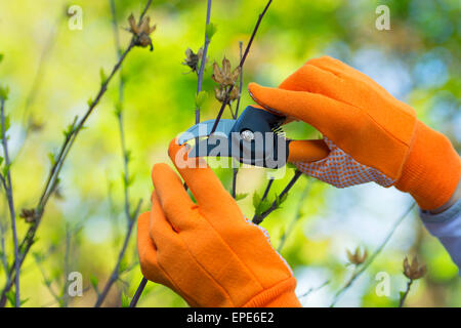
Can I get the width of the dried seed pod at pixel [141, 31] (centimeters)? Number only.
Answer:
2.2
How about the pruning shears at pixel [242, 138], does it exceed 8 centimetres across? Return a boolean.
Answer:
False
How long is the dried seed pod at pixel [141, 31] in actual size (centimeters)? Number only.
Answer:
3.7
Please report the distance between the lens and the thin branch at pixel [236, 115]. Use centimeters. Number only.
Answer:
55.7
